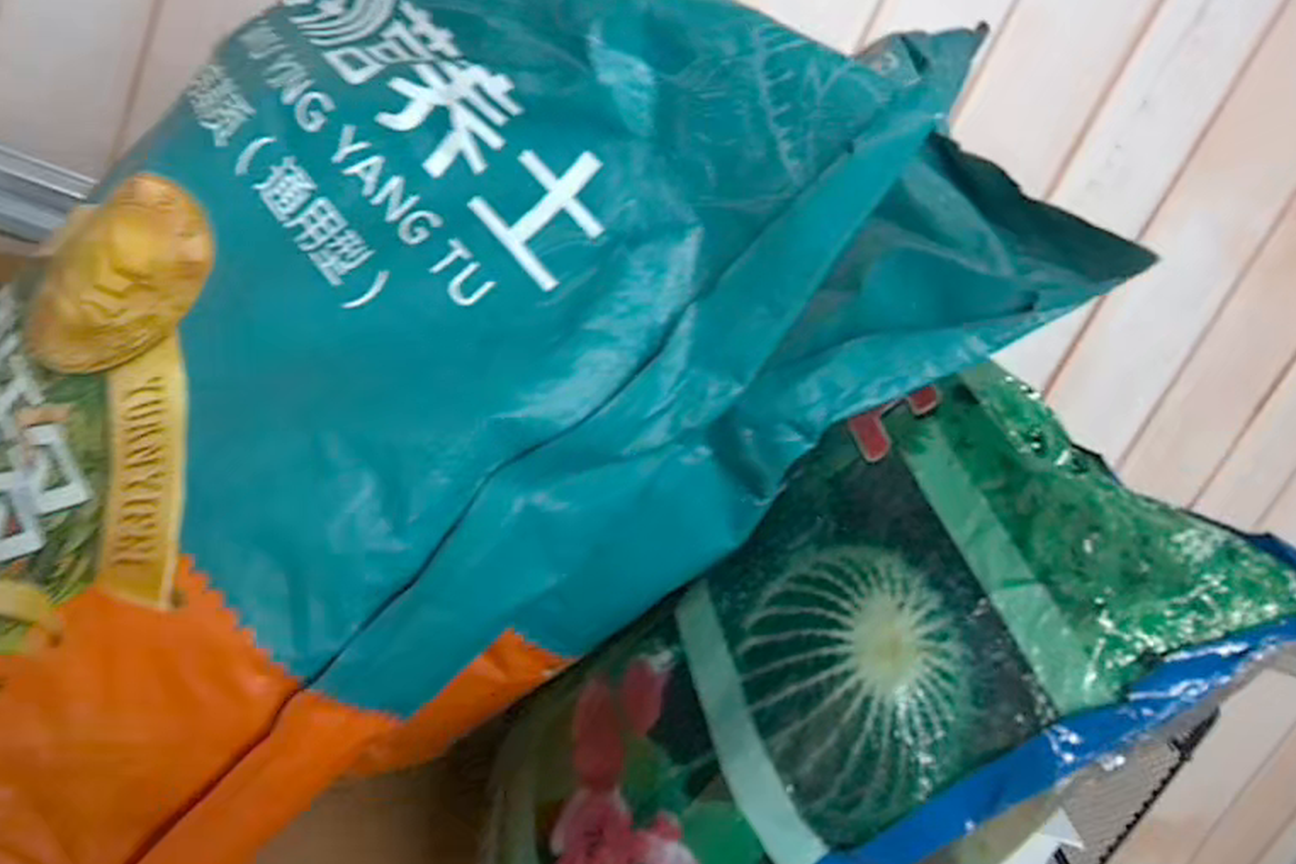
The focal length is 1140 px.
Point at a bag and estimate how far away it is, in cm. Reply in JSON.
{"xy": [452, 321], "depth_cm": 25.6}
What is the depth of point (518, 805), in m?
0.325
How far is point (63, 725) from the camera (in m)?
0.247
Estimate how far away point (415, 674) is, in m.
0.267
